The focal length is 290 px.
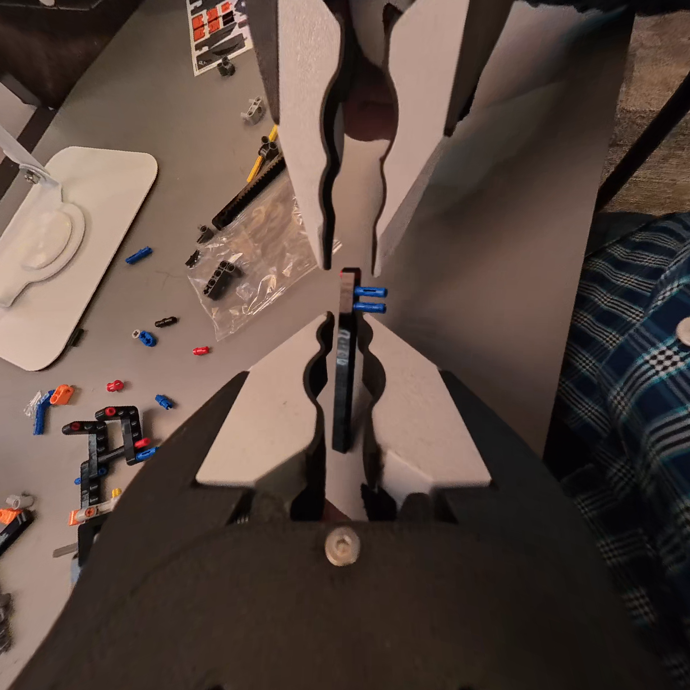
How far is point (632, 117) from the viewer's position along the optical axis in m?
0.904

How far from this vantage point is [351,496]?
0.163 m

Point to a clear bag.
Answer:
(257, 261)

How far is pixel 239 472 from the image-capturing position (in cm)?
6.5

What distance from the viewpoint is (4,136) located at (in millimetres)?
252

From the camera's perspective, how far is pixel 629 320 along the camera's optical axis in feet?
0.584

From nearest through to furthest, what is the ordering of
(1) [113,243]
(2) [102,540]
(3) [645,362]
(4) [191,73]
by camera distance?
1. (2) [102,540]
2. (3) [645,362]
3. (1) [113,243]
4. (4) [191,73]

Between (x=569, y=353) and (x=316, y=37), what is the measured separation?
0.699 feet

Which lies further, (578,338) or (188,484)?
(578,338)

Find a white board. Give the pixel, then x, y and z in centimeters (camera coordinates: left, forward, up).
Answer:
[74,242], at (25.1, 26.9, 9.5)

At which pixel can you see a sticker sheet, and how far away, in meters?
[218, 33], 0.316 meters

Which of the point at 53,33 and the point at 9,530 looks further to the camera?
the point at 53,33

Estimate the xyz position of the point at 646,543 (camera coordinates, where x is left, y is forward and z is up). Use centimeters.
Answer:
(-13.9, 13.3, -9.1)

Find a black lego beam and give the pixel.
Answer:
(343,377)

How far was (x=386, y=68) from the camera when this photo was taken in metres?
0.106

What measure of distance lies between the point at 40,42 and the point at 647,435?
2.049 feet

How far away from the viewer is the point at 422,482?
63mm

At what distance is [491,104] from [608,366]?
205mm

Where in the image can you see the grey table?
(156, 123)

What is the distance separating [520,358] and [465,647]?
0.494 feet

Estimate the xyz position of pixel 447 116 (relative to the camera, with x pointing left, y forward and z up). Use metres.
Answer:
(-0.038, 0.108, 0.086)

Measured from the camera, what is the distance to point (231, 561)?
4.7 centimetres
